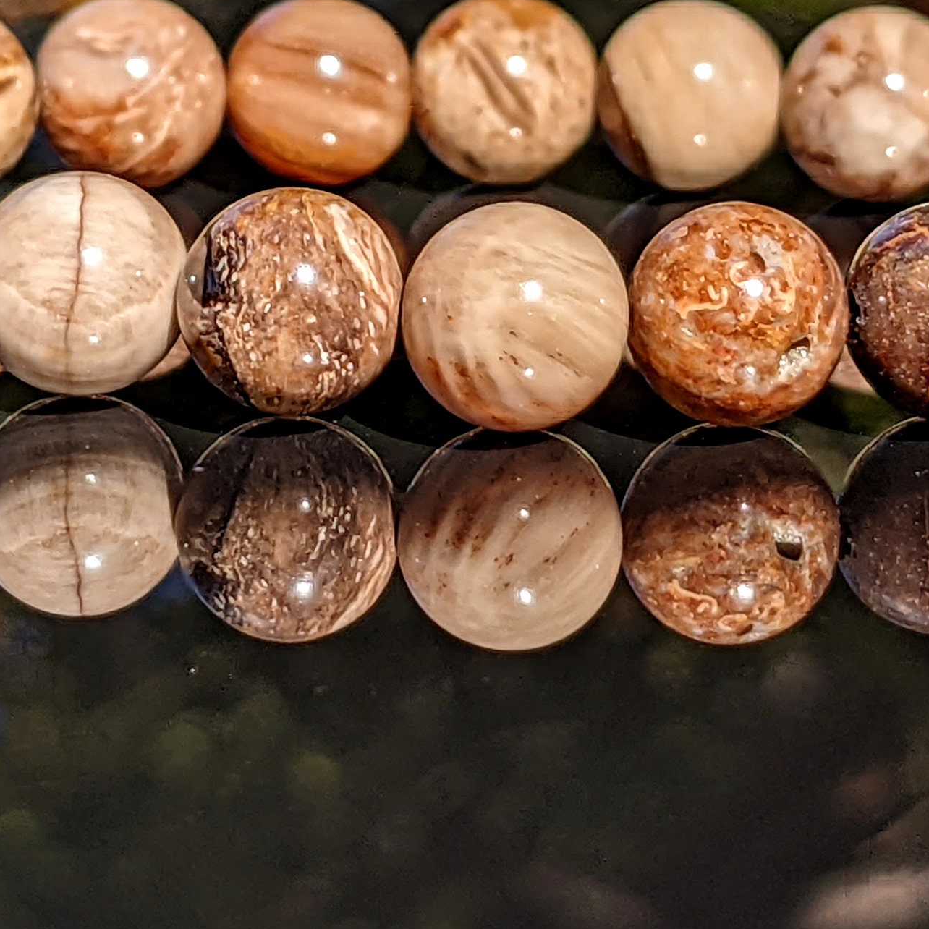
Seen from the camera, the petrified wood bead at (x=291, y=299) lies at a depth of 4.7 inches.
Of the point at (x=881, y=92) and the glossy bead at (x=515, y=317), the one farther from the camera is the point at (x=881, y=92).
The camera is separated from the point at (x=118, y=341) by 4.8 inches.
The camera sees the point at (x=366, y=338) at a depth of 4.7 inches.
